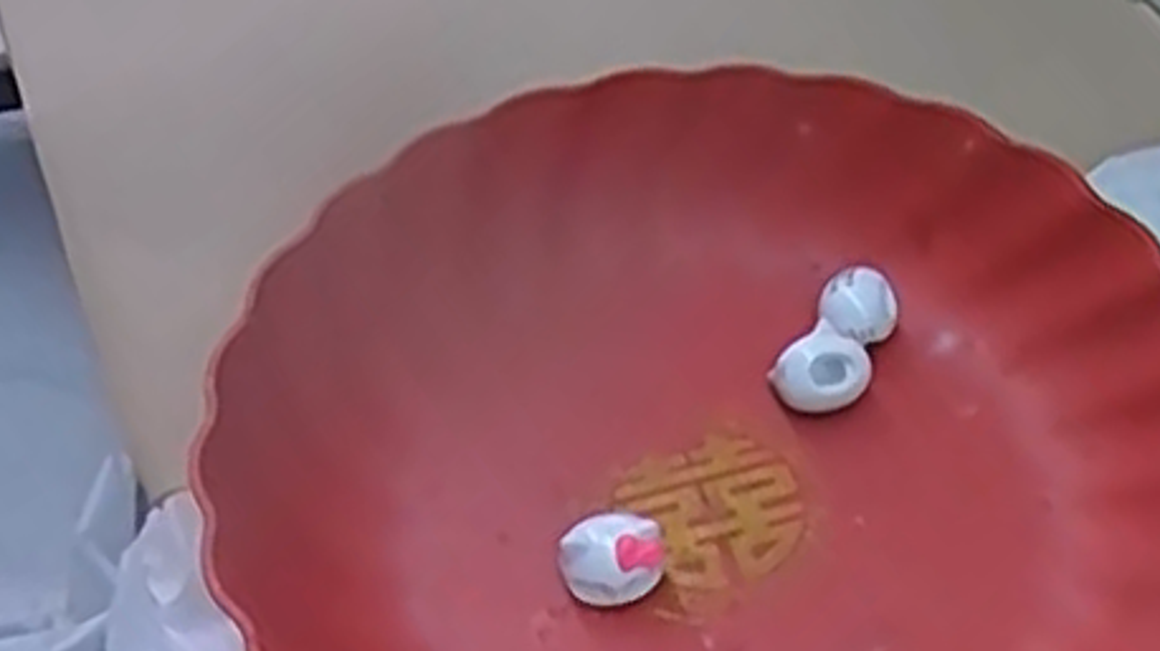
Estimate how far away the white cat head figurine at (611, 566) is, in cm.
37.1
